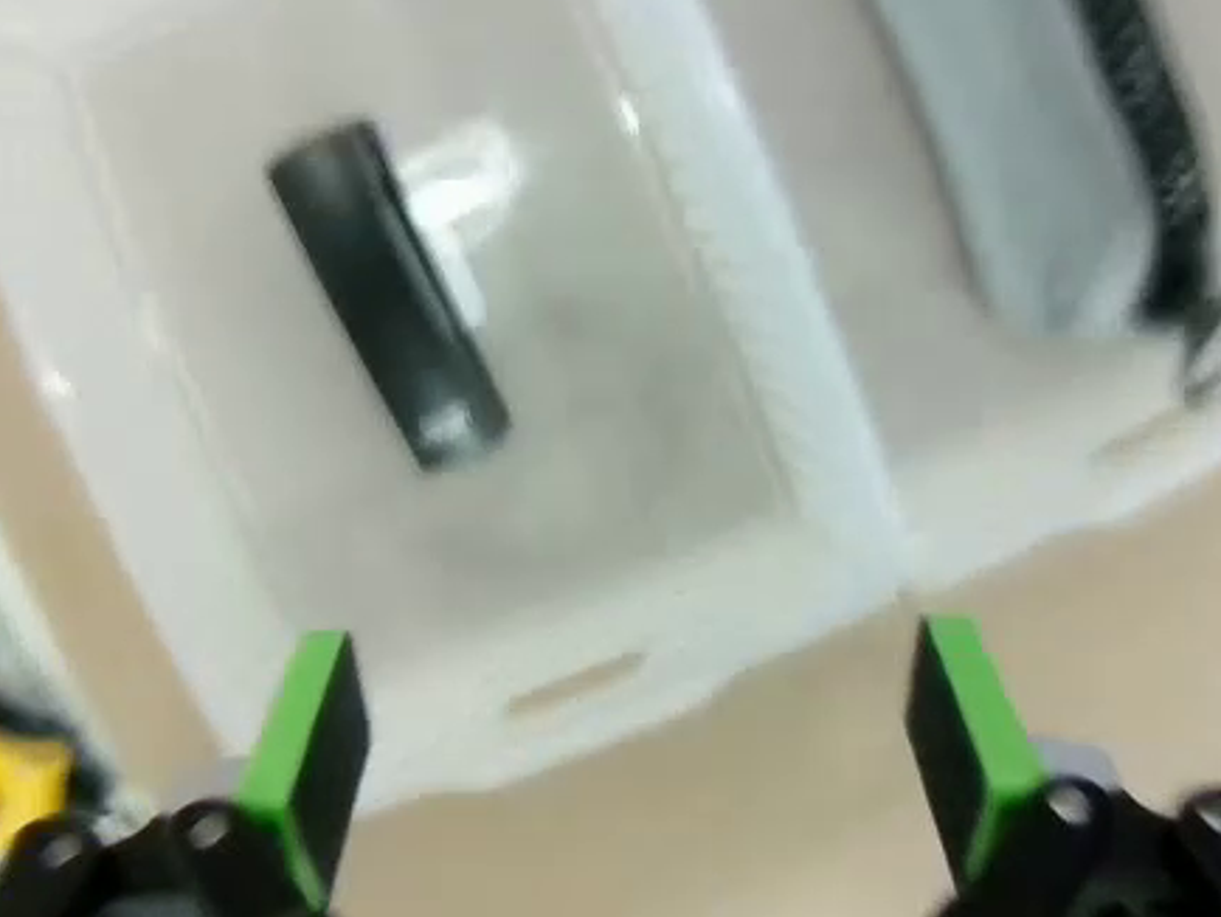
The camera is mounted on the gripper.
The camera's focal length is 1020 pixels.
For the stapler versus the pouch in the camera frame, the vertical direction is down.
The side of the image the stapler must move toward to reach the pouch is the right.
